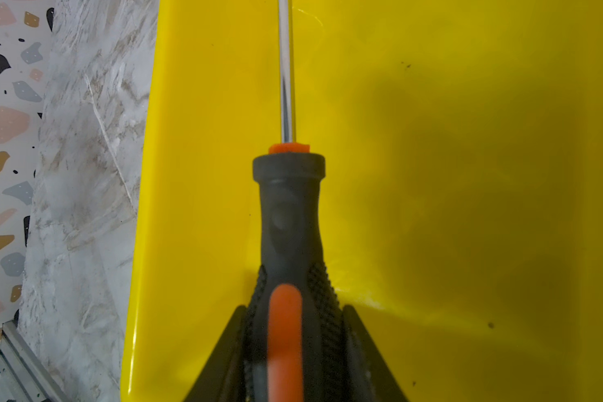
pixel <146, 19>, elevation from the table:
0.000 m.
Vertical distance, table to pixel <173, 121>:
0.069 m.
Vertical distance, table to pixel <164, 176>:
0.071 m.
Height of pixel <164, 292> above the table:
0.065 m.
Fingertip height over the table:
0.064 m.
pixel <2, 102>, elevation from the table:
0.034 m.
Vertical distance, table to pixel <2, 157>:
0.026 m.
